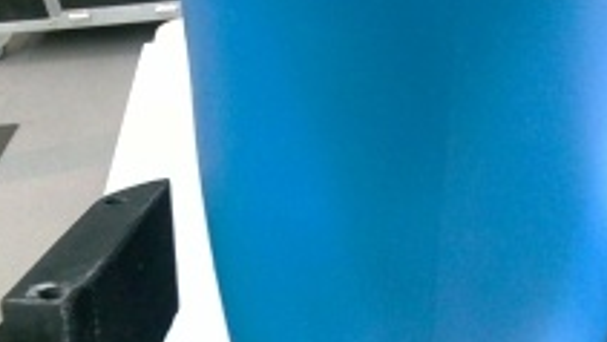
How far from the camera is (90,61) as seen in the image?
1.95 meters

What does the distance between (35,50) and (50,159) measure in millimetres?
671

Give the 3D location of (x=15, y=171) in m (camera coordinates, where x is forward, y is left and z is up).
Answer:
(1.517, 0.690, -0.001)

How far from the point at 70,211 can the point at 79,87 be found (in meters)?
0.58

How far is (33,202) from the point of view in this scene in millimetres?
1417

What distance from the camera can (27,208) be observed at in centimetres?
140.0

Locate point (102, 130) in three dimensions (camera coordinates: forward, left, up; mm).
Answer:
(1635, 520, 103)

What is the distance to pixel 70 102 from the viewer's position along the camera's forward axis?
1766mm

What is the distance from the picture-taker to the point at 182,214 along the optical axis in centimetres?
31.9

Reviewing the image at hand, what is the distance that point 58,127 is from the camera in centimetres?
166.0

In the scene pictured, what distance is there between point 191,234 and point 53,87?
1.70 m

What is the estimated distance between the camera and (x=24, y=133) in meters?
1.65

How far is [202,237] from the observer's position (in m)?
0.30

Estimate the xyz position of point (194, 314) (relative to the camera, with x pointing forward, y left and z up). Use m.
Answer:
(0.265, 0.046, -0.061)

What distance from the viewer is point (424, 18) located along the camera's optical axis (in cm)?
3.8
